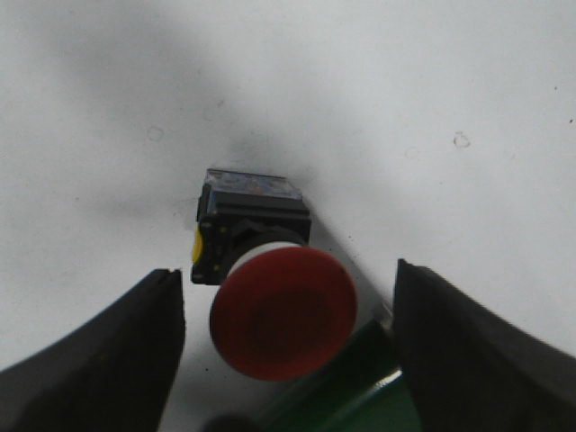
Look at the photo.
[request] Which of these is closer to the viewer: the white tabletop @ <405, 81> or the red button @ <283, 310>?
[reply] The red button is closer.
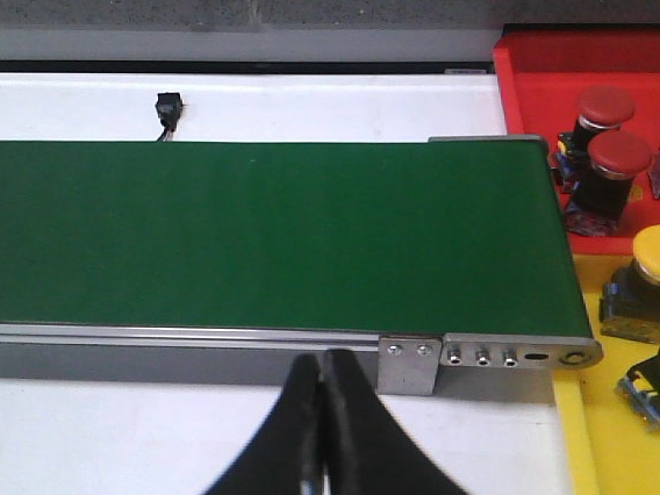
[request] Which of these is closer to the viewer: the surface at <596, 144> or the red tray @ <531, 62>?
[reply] The surface at <596, 144> is closer.
